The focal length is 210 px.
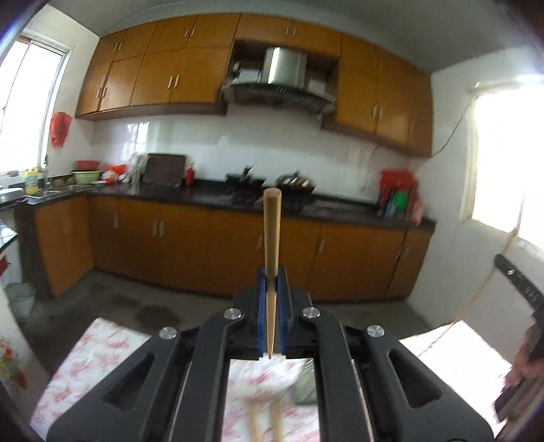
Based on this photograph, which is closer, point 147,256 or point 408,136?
point 147,256

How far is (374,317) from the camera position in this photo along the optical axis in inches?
58.60

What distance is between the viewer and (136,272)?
1.422m

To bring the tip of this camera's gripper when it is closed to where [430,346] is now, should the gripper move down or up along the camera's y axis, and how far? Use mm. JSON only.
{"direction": "down", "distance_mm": 353}

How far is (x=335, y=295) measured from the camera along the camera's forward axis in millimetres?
1601

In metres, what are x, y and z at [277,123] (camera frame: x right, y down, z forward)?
(0.067, -0.902, 1.779)

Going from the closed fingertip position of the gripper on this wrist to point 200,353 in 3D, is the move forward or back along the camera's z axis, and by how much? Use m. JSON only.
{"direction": "back", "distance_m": 0.078}

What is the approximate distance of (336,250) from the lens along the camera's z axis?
1493 mm

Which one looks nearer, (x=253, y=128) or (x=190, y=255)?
(x=190, y=255)

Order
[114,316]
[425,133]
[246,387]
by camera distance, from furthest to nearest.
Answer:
[425,133], [114,316], [246,387]

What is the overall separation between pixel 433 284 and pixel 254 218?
1.705 metres

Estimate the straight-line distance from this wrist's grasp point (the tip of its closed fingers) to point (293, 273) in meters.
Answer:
1.434

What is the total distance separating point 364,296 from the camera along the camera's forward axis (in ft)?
5.361

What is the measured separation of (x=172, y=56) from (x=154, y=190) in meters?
1.170

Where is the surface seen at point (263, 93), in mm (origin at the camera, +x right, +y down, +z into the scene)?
(-55, -968, 1363)

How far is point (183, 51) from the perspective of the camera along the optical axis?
118.7 cm

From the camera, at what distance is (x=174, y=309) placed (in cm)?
132.0

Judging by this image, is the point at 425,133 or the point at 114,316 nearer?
the point at 114,316

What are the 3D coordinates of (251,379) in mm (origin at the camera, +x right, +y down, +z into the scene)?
(-39, 324, 339)

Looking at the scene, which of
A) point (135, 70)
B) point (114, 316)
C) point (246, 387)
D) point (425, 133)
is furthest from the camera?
point (425, 133)

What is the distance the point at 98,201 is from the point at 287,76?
181.8 cm

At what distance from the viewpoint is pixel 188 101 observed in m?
1.324

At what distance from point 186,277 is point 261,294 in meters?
1.561

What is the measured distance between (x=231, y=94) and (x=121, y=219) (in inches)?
51.10

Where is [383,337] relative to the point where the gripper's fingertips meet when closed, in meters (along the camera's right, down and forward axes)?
(0.040, 0.006, -0.072)

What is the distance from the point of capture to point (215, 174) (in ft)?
6.058

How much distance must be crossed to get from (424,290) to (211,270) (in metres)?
1.927
